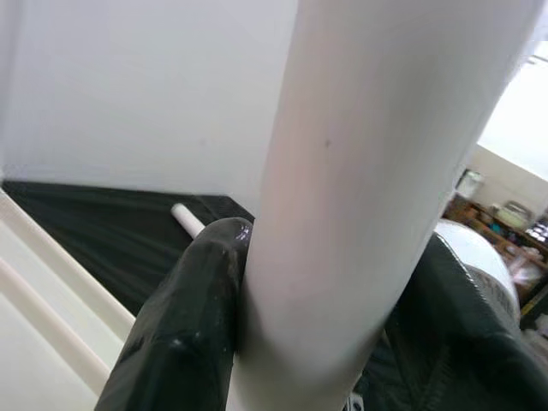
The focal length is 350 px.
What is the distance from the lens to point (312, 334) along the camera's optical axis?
64 millimetres

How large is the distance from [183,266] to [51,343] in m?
0.288

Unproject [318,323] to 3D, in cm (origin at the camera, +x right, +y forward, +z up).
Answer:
(0.7, 6.3, -2.2)

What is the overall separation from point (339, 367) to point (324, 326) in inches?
0.47

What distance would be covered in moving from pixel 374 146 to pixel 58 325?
12.94 inches

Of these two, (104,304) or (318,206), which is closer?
(318,206)

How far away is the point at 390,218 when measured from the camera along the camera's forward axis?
0.183 ft

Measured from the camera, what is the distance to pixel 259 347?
0.069m

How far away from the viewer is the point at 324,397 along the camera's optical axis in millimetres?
72

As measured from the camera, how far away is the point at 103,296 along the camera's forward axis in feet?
1.058

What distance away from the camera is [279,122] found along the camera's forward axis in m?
0.059

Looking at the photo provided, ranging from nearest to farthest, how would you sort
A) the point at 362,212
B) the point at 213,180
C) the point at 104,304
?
the point at 362,212 < the point at 104,304 < the point at 213,180

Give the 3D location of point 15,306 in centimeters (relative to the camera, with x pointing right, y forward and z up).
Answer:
(-21.6, 28.9, -8.7)

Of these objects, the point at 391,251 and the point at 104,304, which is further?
the point at 104,304

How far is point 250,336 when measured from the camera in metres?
0.069

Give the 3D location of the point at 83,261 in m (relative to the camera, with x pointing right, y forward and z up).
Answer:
(-0.204, 0.369, -0.063)

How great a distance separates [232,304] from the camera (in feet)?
0.216

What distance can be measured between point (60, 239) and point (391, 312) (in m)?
0.407

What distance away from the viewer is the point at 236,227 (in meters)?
0.079

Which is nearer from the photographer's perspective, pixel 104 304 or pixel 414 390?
pixel 414 390

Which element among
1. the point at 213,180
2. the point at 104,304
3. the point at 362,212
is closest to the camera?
the point at 362,212
